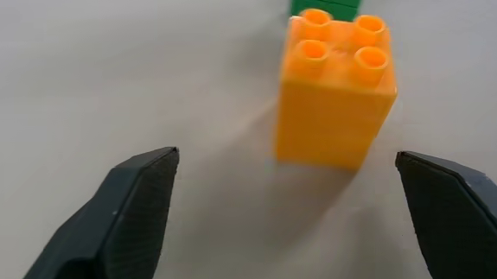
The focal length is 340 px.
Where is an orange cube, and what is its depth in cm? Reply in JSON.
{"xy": [338, 85], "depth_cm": 9.1}
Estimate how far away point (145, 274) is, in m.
0.069
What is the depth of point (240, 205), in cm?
10.6
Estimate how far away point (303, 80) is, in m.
0.091
